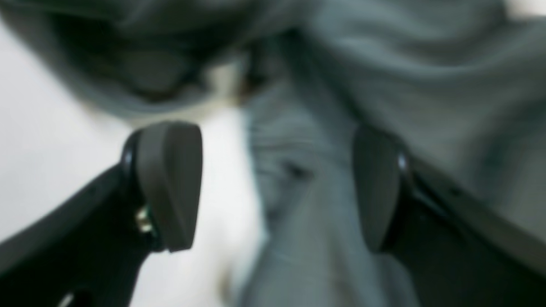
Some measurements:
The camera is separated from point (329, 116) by 6 inches.
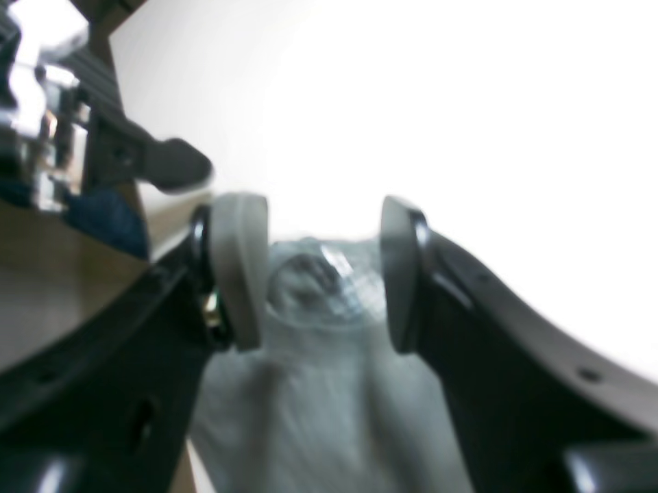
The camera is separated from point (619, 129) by 7 inches.
